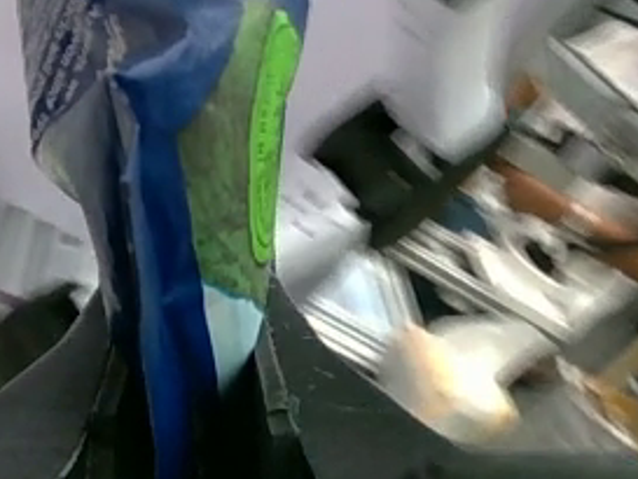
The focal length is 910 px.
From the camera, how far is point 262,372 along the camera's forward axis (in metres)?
0.100

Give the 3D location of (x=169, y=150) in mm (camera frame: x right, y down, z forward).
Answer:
(-16, -10, 97)

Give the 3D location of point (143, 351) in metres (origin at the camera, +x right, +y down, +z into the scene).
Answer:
(-0.020, 0.013, 0.104)

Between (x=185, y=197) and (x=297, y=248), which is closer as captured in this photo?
(x=185, y=197)

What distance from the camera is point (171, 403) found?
0.106 meters

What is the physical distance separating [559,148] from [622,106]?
9.6 centimetres

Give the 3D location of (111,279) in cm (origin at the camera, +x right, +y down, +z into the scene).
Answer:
(-2.4, 0.5, 10.5)

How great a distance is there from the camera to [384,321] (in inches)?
47.51

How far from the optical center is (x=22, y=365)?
53.5 centimetres

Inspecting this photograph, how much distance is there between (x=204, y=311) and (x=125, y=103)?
26mm

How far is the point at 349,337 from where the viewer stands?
1108 millimetres

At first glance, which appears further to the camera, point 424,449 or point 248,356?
point 248,356

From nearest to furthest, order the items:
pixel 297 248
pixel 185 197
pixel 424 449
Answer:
pixel 424 449 → pixel 185 197 → pixel 297 248

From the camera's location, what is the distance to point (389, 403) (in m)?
0.093

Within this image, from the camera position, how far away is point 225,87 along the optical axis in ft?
0.339

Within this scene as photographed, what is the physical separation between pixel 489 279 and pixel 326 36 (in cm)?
75.3

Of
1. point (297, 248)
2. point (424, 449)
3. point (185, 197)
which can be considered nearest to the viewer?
point (424, 449)

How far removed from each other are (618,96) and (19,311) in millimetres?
678

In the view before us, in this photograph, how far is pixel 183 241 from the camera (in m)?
0.101

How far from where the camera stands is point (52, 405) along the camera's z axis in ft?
0.286

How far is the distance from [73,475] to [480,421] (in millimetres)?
1041
